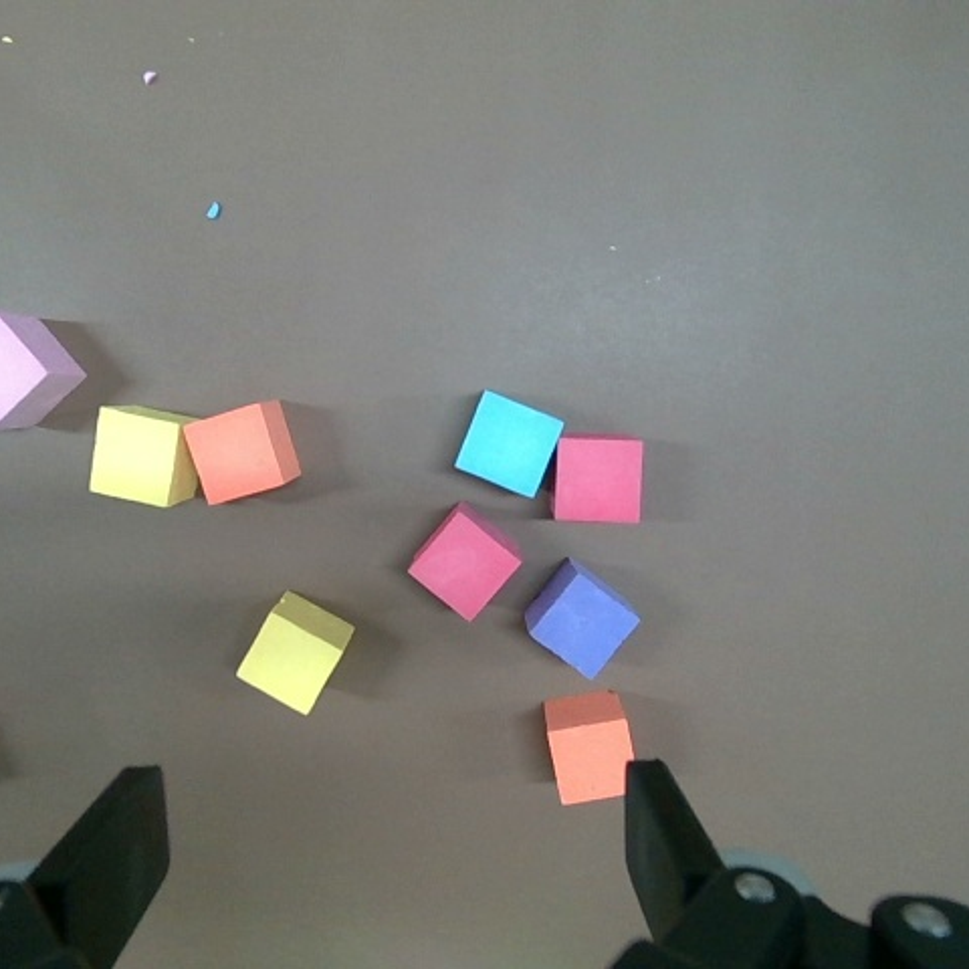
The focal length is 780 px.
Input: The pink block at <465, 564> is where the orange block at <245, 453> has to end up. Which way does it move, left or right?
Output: right
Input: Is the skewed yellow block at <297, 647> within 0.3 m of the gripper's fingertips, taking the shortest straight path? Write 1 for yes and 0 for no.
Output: 0
